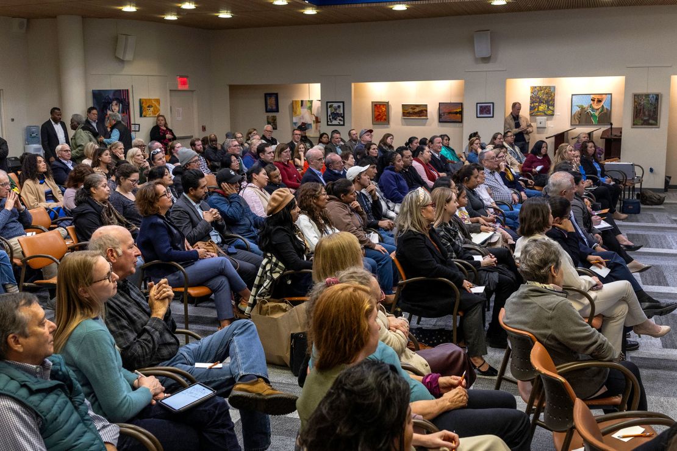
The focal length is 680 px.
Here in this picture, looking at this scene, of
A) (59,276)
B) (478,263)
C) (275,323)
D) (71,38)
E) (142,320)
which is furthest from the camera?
(71,38)

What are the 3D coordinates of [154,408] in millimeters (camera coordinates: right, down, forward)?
(-775, 773, 2877)

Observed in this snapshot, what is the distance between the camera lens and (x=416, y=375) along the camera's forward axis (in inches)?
125

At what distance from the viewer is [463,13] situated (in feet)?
47.9

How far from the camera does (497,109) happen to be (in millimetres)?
15289

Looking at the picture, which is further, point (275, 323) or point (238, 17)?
point (238, 17)

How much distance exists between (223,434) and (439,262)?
2448mm

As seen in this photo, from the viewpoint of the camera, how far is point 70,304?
9.12ft

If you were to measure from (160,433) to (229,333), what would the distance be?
86 cm

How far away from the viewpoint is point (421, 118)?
16.5 meters

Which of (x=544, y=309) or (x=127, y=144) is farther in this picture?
(x=127, y=144)

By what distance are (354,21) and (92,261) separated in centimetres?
1377

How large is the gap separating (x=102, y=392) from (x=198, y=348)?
946 millimetres

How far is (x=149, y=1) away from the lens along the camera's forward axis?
11961 mm

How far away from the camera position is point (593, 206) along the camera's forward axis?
9320 millimetres

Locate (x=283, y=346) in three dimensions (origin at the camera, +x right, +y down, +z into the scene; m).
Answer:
(-0.37, 0.81, 4.58)

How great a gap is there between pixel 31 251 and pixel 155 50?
10693 mm

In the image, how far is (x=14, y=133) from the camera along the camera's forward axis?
13.8 m

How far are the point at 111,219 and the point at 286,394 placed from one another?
11.8ft

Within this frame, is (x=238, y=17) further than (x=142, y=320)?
Yes

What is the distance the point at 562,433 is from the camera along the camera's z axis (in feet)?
10.2

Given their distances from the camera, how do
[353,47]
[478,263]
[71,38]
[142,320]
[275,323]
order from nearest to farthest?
1. [142,320]
2. [275,323]
3. [478,263]
4. [71,38]
5. [353,47]

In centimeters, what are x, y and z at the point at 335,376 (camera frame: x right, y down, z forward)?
(-1, 54, 243)
